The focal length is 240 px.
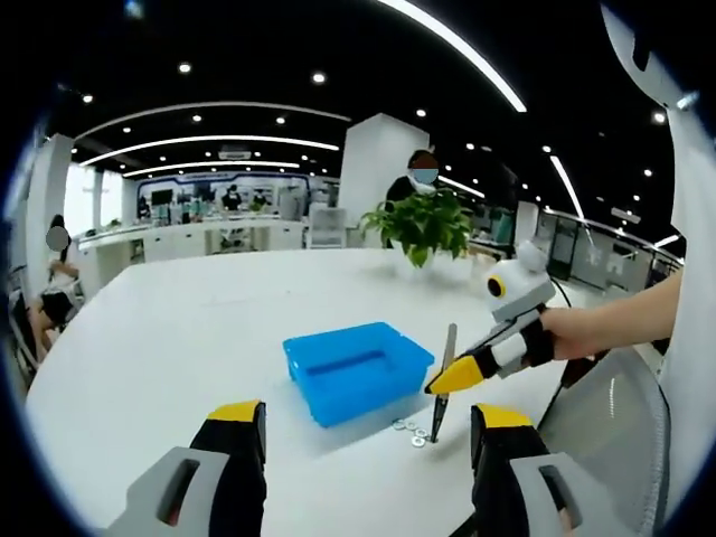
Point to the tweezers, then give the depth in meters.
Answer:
[440, 415], 0.195 meters

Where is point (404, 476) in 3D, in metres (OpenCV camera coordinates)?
(0.032, 0.179, 0.175)

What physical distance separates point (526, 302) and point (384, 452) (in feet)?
0.70

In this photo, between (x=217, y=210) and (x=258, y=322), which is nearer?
(x=258, y=322)

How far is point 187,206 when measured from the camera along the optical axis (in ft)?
12.21

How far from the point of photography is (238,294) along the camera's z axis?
0.53 meters

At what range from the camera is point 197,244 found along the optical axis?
199.4 cm

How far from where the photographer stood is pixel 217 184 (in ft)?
12.82

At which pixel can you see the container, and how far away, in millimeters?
[356, 367], 334 millimeters

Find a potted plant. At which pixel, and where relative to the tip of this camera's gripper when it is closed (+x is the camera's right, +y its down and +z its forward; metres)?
(425,227), offset (0.170, -0.258, 0.600)

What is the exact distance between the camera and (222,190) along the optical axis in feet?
13.13

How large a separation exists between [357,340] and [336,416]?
141mm

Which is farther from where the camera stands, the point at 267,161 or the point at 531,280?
the point at 267,161

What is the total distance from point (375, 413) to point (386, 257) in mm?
953

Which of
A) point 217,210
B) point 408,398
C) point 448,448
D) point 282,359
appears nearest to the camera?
point 448,448

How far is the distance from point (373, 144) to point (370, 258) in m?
2.60

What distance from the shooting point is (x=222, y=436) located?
0.06 meters

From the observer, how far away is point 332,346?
13.02 inches

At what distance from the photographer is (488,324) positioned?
21.10 inches

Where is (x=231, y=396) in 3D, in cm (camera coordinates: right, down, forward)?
(-17.6, 13.3, 23.7)
